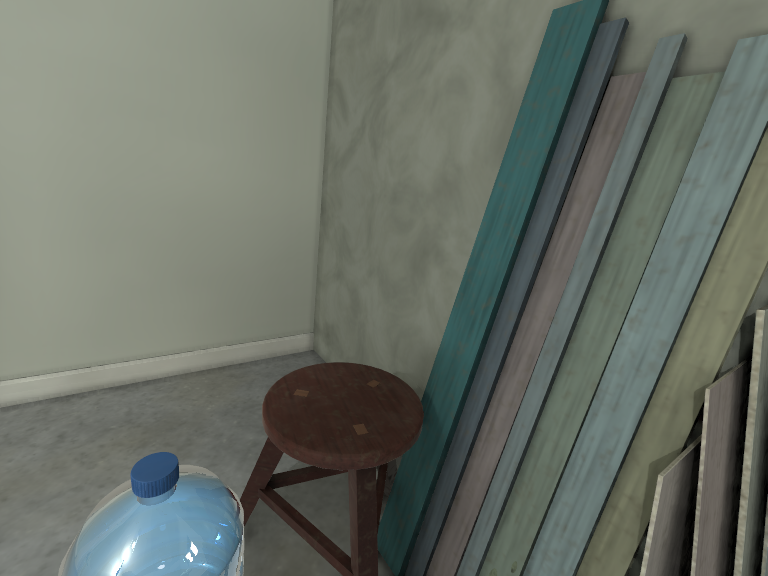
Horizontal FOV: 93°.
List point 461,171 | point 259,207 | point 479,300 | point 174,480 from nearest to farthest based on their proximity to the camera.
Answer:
point 174,480, point 479,300, point 461,171, point 259,207

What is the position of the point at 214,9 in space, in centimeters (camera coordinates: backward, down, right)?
(-134.6, -102.1, -62.1)

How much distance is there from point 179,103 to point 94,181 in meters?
0.412

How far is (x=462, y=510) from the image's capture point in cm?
82.1

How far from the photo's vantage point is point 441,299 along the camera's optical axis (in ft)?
3.809

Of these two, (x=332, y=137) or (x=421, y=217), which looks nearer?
(x=421, y=217)

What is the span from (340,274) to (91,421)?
3.512ft

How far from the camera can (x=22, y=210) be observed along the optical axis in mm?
1215

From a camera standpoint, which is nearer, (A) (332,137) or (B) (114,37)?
(B) (114,37)

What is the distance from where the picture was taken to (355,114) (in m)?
1.488

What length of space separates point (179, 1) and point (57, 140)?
2.081ft

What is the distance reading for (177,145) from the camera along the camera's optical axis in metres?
1.404

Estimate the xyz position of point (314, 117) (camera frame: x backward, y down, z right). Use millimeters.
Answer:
(-1666, -774, -315)

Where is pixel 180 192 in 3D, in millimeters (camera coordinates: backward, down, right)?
(-1455, -379, -807)

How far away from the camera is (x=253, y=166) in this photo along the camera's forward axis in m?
1.580

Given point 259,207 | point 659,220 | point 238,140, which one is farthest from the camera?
point 259,207

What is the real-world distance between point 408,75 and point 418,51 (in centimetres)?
7.3

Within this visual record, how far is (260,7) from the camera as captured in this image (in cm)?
142.5

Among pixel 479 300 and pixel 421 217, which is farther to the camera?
pixel 421 217

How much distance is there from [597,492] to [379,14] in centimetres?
154.2

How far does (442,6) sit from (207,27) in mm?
878

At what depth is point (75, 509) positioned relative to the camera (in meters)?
0.986

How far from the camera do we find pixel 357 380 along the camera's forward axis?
895 mm
